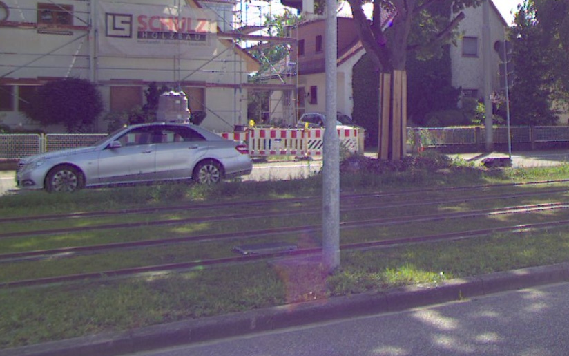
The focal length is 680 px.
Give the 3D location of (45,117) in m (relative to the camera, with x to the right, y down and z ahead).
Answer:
(-8.35, -2.13, 25.15)

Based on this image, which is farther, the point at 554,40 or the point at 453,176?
the point at 554,40

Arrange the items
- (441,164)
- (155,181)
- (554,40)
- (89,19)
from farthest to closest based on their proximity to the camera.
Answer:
(554,40), (89,19), (441,164), (155,181)

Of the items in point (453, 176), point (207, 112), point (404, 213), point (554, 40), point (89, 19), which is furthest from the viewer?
point (554, 40)

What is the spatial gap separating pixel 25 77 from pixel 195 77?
244 inches

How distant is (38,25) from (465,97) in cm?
1863

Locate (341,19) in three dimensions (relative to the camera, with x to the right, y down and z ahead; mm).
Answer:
(2834, -7610, 33358)

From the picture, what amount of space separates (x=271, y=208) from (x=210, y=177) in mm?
2946

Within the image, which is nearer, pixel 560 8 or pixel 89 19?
pixel 89 19

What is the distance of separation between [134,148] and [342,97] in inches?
732

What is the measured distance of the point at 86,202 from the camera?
38.9ft

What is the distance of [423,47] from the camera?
16985mm

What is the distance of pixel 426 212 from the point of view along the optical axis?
10.2m

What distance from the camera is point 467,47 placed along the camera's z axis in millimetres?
34834

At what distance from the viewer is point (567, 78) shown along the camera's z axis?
29.8 metres

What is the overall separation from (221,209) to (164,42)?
18067 millimetres

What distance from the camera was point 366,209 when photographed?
10.5 metres

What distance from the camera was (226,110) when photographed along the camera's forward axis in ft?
97.3

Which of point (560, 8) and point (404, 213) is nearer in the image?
point (404, 213)

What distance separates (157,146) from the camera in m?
14.8

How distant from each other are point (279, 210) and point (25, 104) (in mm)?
17160

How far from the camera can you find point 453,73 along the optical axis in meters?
34.4

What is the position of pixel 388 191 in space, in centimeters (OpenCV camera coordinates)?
(197, 25, 1278)
